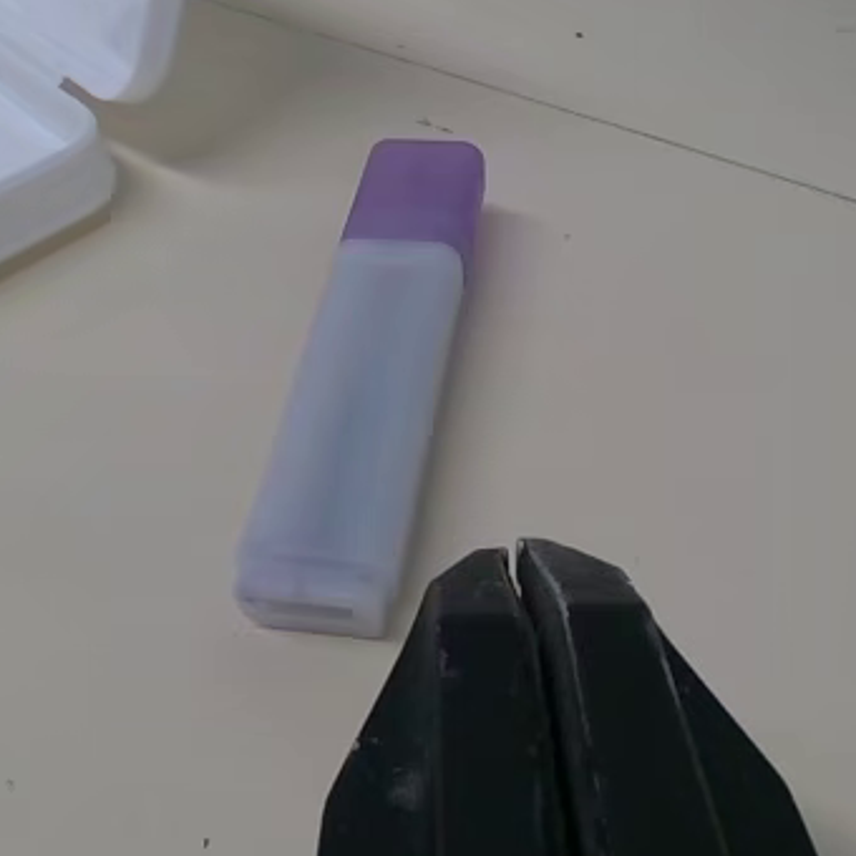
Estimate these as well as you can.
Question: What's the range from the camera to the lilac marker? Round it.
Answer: 18 cm.

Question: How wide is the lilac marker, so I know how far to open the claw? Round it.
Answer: 3 cm.

